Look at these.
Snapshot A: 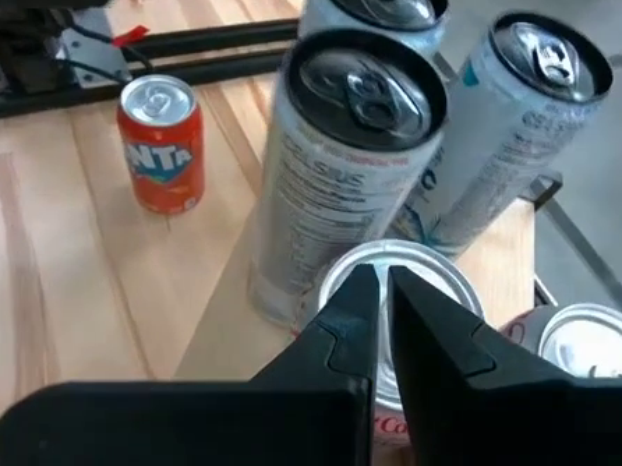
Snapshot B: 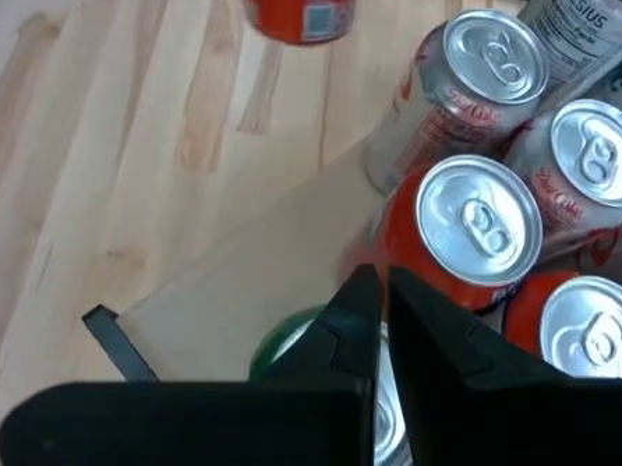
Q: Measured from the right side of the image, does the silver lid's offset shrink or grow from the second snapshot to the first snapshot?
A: Grow
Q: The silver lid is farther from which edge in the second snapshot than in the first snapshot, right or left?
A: Left
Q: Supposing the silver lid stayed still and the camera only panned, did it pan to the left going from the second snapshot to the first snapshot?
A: No
